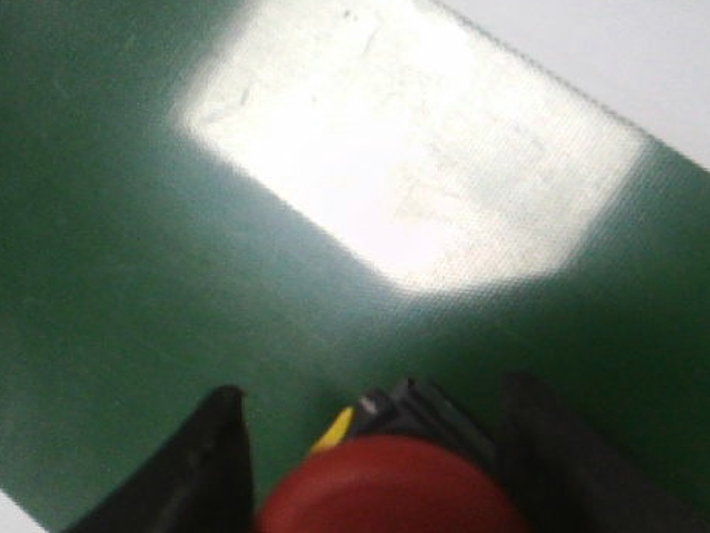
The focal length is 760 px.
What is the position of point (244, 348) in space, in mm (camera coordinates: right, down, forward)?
(-25, 18, 169)

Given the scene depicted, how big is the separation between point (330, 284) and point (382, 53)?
53 mm

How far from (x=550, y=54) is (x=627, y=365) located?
4.63 inches

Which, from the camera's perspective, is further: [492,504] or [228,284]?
[228,284]

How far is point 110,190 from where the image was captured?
0.583 feet

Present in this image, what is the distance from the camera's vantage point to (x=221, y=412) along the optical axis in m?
0.102

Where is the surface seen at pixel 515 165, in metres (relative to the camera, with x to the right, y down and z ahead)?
(0.034, -0.022, 0.162)

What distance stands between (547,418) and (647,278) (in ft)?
0.232

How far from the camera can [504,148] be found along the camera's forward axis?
162mm

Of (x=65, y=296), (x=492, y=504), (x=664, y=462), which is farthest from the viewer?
(x=65, y=296)

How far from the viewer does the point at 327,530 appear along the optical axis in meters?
0.093

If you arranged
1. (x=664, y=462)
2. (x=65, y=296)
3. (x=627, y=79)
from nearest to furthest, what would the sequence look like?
(x=664, y=462), (x=65, y=296), (x=627, y=79)

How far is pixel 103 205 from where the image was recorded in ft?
0.583

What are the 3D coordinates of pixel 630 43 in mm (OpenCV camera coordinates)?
(85, -68, 230)

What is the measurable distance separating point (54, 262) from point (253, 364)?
5.3 centimetres

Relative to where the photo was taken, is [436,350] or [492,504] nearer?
[492,504]

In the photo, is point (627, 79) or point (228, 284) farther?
point (627, 79)

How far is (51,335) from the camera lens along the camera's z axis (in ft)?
0.582

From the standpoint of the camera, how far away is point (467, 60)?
0.541 ft

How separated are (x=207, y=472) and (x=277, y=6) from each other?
119 mm

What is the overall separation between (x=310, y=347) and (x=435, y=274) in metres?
0.032

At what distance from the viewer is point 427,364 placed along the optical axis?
0.533 ft

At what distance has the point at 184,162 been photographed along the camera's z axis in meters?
0.175
